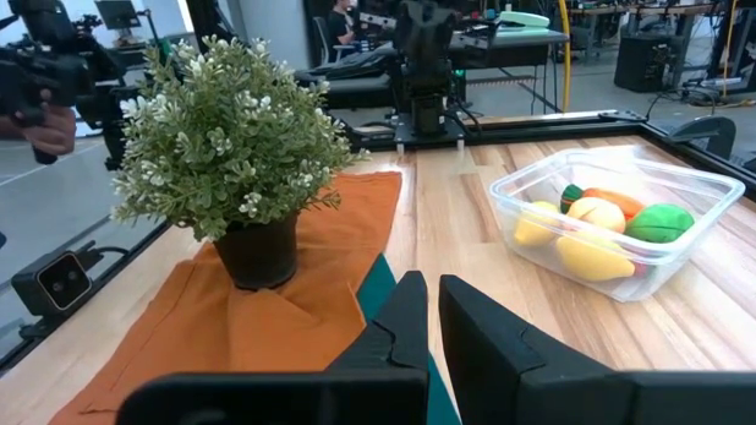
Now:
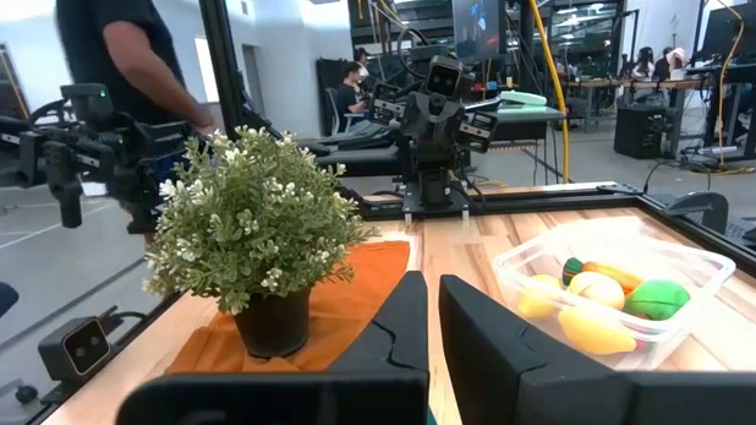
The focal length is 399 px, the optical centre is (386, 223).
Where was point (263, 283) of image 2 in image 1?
[241, 208]
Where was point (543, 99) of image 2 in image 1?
[546, 20]
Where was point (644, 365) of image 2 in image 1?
[641, 290]
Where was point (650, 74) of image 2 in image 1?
[658, 0]
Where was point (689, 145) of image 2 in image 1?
[692, 77]
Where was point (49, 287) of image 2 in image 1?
[39, 231]
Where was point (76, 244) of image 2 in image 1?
[60, 188]
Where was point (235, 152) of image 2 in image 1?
[200, 61]
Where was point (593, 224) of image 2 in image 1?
[594, 152]
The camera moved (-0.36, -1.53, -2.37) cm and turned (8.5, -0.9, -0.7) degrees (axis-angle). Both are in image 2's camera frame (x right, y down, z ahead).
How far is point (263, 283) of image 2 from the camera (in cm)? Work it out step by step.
Same point in image 1: (241, 208)
Lens distortion: small
With the camera's turn undone = (241, 208) rotated by (-8.5, 0.9, 0.7) degrees = (247, 266)
Parallax in y = 266 - 283 = -17 px
Pixels from centre = 266 - 223 = 43 px
Depth = (focal length * move down - pixels from centre * move ahead) / parallax = (399 * (-1.53) - 43 * (-2.37)) / (-17) = (-610.47 - (-101.91)) / (-17) = -508.56 / (-17) = 29.9 cm
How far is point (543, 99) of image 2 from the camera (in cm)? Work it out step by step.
Same point in image 1: (546, 20)
Lens distortion: small
With the camera's turn undone = (546, 20) rotated by (-8.5, 0.9, 0.7) degrees = (545, 91)
Parallax in y = 91 - 99 = -8 px, too small to triangulate
Estimated depth ≈ 103.4 cm
